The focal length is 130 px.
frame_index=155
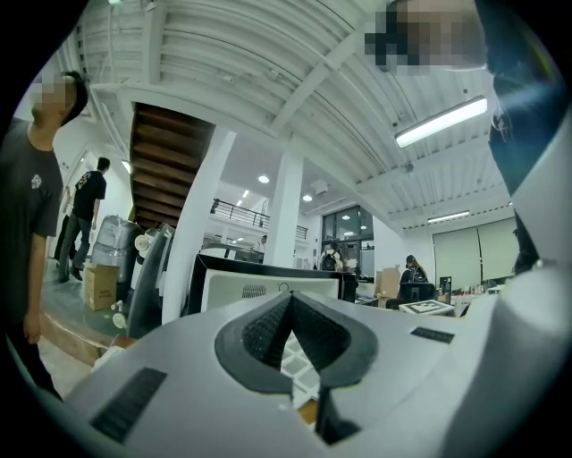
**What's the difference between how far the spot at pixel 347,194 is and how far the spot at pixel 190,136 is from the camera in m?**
I'd say 1.00 m.

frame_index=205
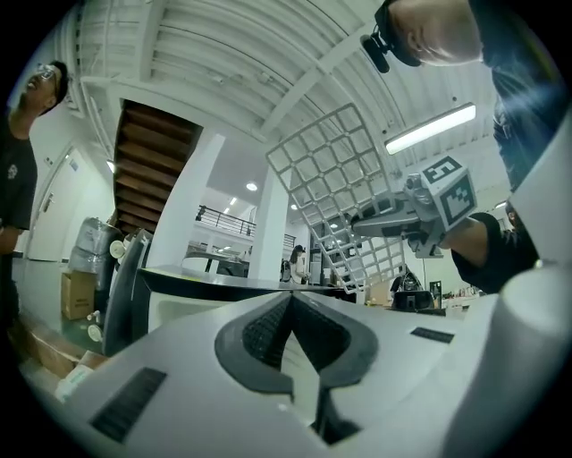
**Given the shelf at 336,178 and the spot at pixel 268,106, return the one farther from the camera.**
The shelf at 336,178 is the more distant one.

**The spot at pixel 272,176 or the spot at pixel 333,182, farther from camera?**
The spot at pixel 333,182 is more distant.

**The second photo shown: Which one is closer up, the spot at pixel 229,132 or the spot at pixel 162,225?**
The nearer one is the spot at pixel 162,225.

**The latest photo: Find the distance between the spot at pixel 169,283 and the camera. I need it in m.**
I'd estimate 0.12 m.

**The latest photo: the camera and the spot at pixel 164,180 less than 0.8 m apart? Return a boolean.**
false

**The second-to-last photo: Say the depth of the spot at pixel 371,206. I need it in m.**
Somewhere near 2.71 m.

